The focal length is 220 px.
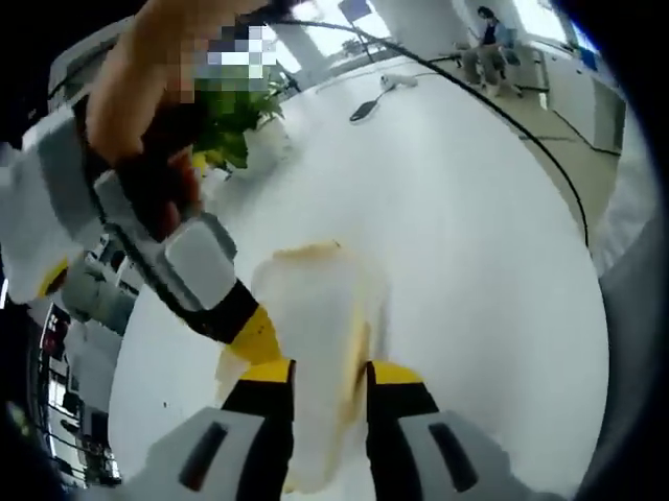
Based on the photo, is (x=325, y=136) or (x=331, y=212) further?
(x=325, y=136)

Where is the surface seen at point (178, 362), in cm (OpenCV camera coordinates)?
(-27.5, 18.7, 29.6)

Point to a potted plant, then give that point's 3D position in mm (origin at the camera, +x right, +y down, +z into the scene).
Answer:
[235,115], at (-206, -312, 371)

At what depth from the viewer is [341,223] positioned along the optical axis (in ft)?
0.934

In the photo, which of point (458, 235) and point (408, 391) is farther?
point (458, 235)

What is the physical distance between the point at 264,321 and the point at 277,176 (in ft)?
1.452

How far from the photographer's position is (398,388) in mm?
72

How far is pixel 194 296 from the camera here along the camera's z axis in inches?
2.61

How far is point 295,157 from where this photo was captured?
49.7cm

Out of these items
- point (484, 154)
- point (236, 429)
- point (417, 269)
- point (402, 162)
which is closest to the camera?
point (236, 429)

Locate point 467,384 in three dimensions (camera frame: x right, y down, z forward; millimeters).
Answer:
(105, 97, 125)

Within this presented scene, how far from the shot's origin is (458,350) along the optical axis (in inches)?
5.67

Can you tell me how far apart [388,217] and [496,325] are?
0.555ft

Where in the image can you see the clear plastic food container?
[314, 344]

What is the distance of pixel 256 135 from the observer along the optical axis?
42.1 cm

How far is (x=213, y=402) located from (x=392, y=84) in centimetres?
86.3

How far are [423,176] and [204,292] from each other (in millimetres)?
284

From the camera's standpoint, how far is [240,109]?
0.370 meters

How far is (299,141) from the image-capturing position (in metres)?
0.558
